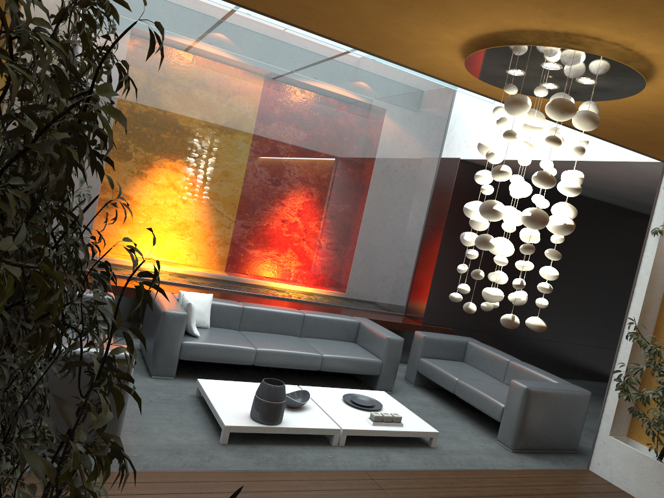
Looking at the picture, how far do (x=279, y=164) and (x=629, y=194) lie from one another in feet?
15.9

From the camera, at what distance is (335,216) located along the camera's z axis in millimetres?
7921

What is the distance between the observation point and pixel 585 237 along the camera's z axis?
9.32 meters

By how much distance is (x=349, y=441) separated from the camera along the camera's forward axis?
4.94 meters

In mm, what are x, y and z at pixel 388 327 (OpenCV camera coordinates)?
(777, 1079, 7873)

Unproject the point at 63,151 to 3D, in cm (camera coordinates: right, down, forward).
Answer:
(-43, -16, 92)

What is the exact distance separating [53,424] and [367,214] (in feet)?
22.7

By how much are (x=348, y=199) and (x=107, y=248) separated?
3187 millimetres

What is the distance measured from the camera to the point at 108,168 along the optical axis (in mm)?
6619

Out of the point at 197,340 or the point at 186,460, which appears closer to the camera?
the point at 186,460

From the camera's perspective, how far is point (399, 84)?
26.3 feet

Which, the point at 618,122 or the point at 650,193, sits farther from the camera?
the point at 650,193

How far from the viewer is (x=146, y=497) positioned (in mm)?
3393

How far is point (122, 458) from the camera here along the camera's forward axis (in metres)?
1.00

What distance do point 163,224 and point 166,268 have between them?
1.76ft

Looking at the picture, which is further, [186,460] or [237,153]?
[237,153]

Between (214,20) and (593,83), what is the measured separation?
4.93 m

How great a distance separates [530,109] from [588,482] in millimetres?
3589

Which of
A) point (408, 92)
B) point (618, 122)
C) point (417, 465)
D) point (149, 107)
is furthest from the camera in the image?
point (408, 92)

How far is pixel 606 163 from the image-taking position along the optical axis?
237 inches

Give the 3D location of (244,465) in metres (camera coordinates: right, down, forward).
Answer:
(-0.62, 1.54, 4.08)

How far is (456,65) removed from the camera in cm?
378

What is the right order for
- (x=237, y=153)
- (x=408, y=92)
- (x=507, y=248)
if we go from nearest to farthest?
(x=507, y=248)
(x=237, y=153)
(x=408, y=92)
